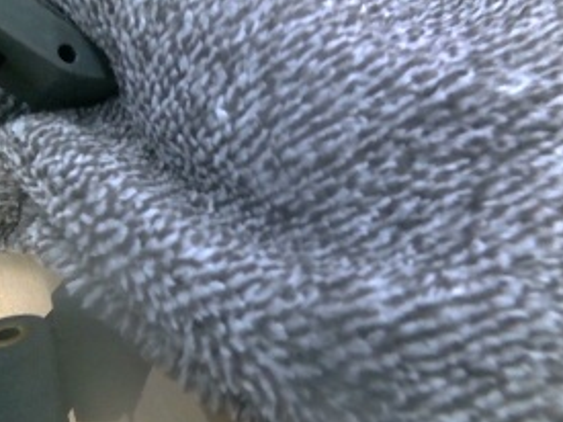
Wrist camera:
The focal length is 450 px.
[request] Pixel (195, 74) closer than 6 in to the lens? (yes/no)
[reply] Yes.
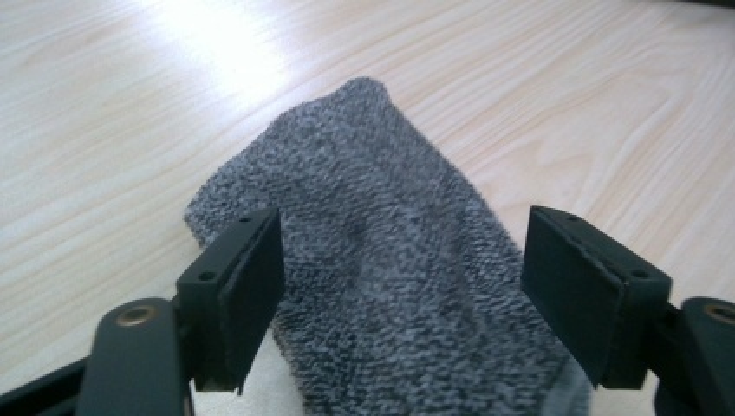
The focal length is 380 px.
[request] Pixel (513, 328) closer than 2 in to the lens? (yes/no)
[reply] No.
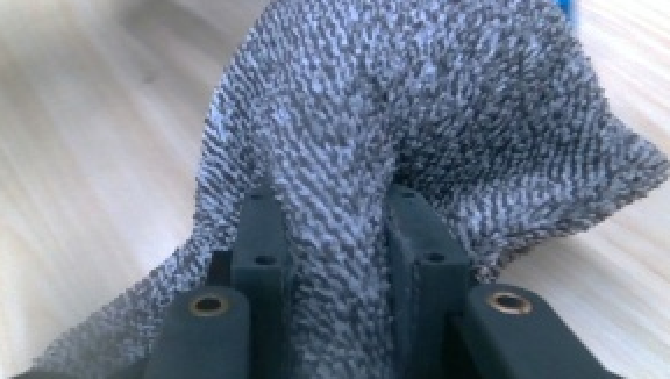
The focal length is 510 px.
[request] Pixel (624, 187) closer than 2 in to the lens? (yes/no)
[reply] No.
